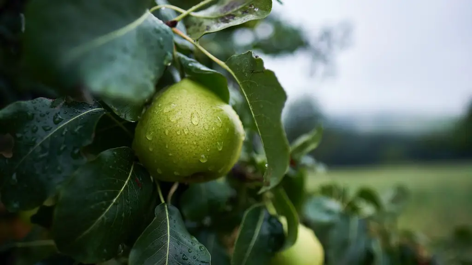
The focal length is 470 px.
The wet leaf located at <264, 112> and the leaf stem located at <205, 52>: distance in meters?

My estimate is 0.048 m.

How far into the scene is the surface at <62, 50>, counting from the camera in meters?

Approximately 0.186 m.

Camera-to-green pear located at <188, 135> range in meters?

Roughly 0.260 m from the viewpoint.

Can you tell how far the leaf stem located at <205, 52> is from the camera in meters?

About 0.270 m.

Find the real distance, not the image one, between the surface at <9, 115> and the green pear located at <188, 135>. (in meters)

Approximately 0.100 m.

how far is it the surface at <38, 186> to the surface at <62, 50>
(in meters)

Roughly 0.095 m.

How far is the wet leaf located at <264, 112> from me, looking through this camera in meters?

0.272 m from the camera.

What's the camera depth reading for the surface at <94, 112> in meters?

I'd estimate 0.267 m.

